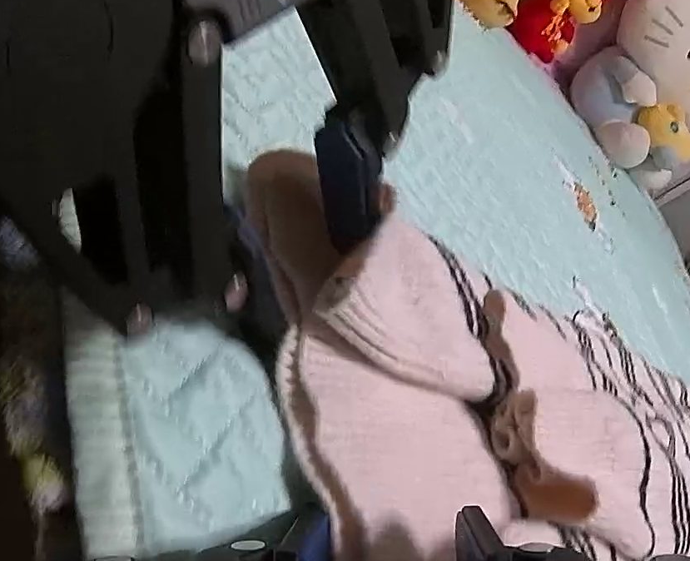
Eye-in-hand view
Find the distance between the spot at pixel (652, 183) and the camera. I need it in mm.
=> The spot at pixel (652, 183) has a depth from the camera of 1494 mm.
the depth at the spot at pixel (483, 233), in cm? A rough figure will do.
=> The range from the camera to the spot at pixel (483, 233) is 38 cm.
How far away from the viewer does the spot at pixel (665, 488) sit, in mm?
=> From where the picture was taken, the spot at pixel (665, 488) is about 253 mm away.
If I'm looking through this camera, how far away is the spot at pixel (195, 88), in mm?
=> The distance between the lens and the spot at pixel (195, 88) is 105 mm.
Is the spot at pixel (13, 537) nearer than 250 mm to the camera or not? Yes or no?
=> Yes
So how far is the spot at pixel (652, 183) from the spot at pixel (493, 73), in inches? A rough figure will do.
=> A straight line from the spot at pixel (652, 183) to the spot at pixel (493, 73) would be 38 in long.
